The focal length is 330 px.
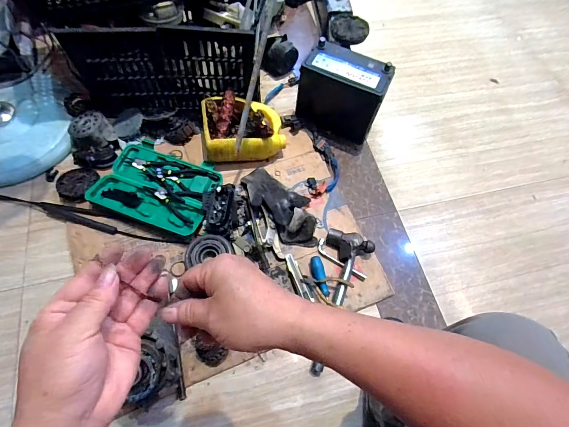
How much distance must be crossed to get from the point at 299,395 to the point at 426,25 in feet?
4.39

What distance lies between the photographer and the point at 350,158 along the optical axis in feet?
3.20

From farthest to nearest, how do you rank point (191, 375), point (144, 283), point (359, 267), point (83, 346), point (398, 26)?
point (398, 26), point (359, 267), point (191, 375), point (144, 283), point (83, 346)

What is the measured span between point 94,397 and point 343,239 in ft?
2.12

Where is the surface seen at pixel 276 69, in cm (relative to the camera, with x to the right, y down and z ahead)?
(-2.5, -47.5, 108.2)

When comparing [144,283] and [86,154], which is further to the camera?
[86,154]

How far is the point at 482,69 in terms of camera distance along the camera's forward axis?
1.16 m

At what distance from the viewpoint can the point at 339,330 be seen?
24.6 cm

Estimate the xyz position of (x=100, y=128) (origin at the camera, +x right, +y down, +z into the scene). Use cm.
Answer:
(-51.2, -23.6, 90.9)

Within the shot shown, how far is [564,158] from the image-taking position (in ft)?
3.34

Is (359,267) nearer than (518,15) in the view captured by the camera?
Yes

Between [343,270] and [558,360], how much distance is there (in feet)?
1.69

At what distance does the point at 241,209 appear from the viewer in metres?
0.86

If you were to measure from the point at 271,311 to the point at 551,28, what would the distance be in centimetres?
155.3

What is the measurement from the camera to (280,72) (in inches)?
42.71

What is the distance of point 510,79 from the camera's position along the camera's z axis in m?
1.14

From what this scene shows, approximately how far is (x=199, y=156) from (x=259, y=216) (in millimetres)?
256

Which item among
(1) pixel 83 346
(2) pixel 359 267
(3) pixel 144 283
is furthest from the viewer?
(2) pixel 359 267

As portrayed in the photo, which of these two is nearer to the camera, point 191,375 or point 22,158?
point 191,375

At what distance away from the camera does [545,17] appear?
1.28 metres

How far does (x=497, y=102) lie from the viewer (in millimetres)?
1119

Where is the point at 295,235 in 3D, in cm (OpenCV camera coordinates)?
(2.8, 5.5, 81.8)

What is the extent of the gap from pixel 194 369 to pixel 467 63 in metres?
1.32
